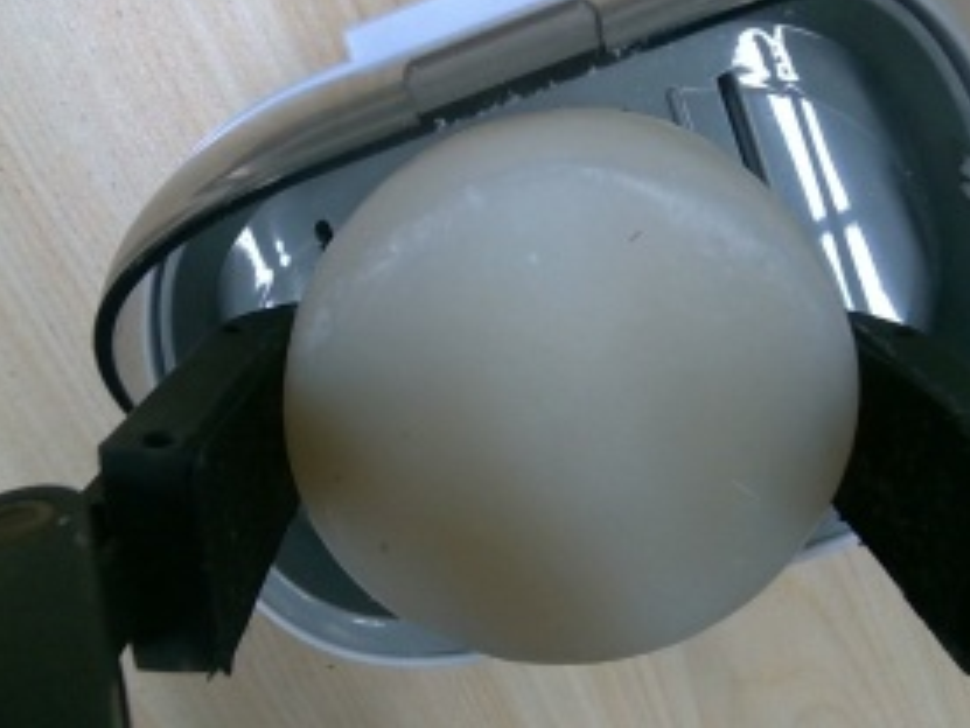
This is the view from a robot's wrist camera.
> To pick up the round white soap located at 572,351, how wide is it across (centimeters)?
Close to 6.1 cm.
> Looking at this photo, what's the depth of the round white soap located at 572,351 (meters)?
It's roughly 0.075 m from the lens.
